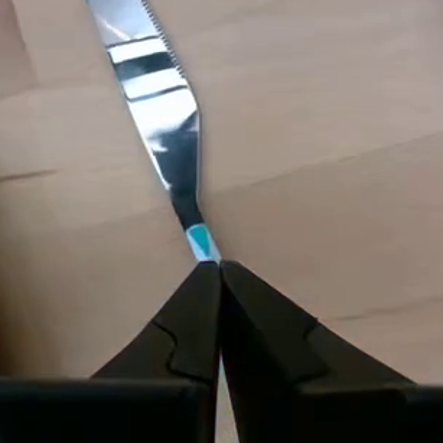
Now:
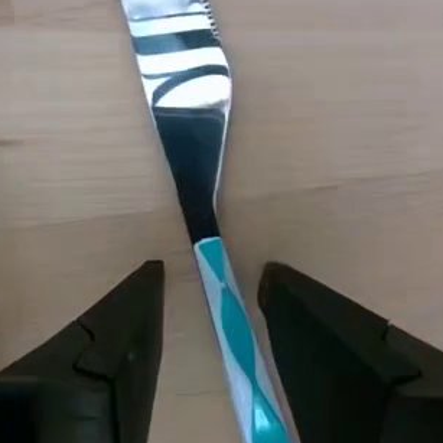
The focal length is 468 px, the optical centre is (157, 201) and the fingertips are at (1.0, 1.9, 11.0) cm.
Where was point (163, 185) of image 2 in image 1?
[160, 189]
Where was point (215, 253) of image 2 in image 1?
[202, 235]
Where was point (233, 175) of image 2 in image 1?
[209, 175]
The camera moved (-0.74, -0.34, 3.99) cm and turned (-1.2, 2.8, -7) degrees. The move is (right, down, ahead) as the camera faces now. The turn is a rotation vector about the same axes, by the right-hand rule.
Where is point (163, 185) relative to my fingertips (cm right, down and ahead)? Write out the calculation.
Same point in image 1: (160, 189)
Lens distortion: small
Without the rotation = (160, 189) rotated by (1.2, -2.8, 7) degrees = (139, 178)
Shift in x = 139 − 163 = -24 px
Pixels from centre = 139 − 157 = -18 px
Depth = (focal length × move right − pixels from centre × move ahead) ÷ shift = (468 × (-0.74) − (-18) × 3.99) ÷ (-24) = (-346.32 − (-71.82)) ÷ (-24) = -274.5 ÷ (-24) = 11.4 cm
Right of the camera = (x − centre x) × depth ÷ focal length = (163 − 157) × 11.4 ÷ 468 = 0.1 cm
Down from the camera = (y − centre y) × depth ÷ focal length = (185 − 201) × 11.4 ÷ 468 = -0.4 cm
Offset = (right, down, depth) − fingertips = (0.1, -0.4, 11.4) − (1.0, 1.9, 11.0) = (-0.9, -2.3, 0.4) cm
Between the fingers? no
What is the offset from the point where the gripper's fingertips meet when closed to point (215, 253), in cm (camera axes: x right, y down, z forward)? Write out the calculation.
Same point in image 1: (202, 235)
Lens distortion: small
Without the rotation = (202, 235) rotated by (1.2, -2.8, 7) degrees = (175, 229)
Shift in x = 175 − 215 = -40 px
Pixels from centre = 175 − 157 = 18 px
Depth = (focal length × move right − pixels from centre × move ahead) ÷ shift = (468 × (-0.74) − 18 × 3.99) ÷ (-40) = (-346.32 − 71.82) ÷ (-40) = -418.14 ÷ (-40) = 10.5 cm
Right of the camera = (x − centre x) × depth ÷ focal length = (215 − 157) × 10.5 ÷ 468 = 1.3 cm
Down from the camera = (y − centre y) × depth ÷ focal length = (253 − 201) × 10.5 ÷ 468 = 1.2 cm
Offset = (right, down, depth) − fingertips = (1.3, 1.2, 10.5) − (1.0, 1.9, 11.0) = (0.3, -0.7, -0.5) cm
Between the fingers? yes
